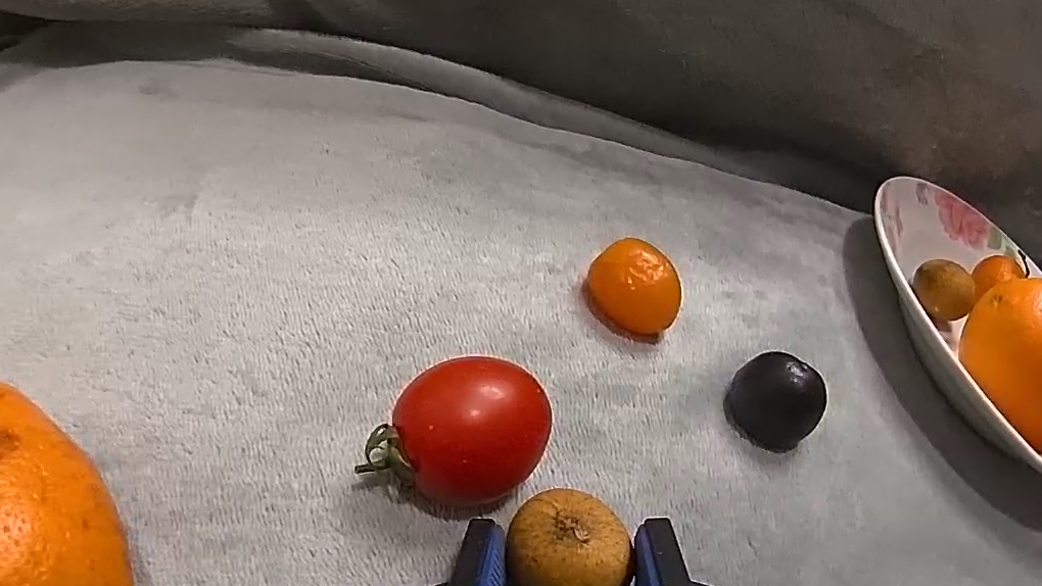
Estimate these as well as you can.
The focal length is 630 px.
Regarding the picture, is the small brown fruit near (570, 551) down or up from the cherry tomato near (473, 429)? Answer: down
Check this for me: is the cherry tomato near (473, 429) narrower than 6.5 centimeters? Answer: yes
